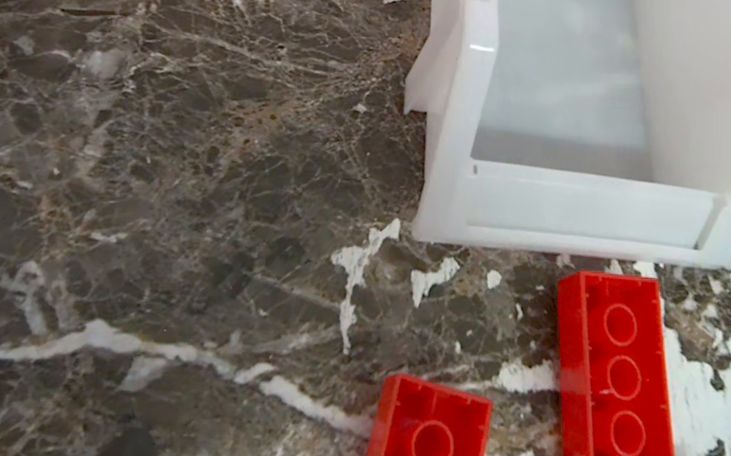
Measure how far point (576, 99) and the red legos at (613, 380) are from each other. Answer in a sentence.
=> The vector from point (576, 99) to the red legos at (613, 380) has a length of 0.107 meters.
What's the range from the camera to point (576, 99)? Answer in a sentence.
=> Point (576, 99) has a depth from the camera of 0.262 meters.
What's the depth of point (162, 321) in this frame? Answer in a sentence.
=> Point (162, 321) appears at a camera distance of 0.219 meters.
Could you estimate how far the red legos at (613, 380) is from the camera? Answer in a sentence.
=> The red legos at (613, 380) has a depth from the camera of 0.224 meters.
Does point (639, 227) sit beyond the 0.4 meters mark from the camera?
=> nope
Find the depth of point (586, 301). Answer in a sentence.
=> The camera sees point (586, 301) at a depth of 0.220 meters.
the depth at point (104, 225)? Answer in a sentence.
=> In this image, the depth of point (104, 225) is roughly 0.221 meters.
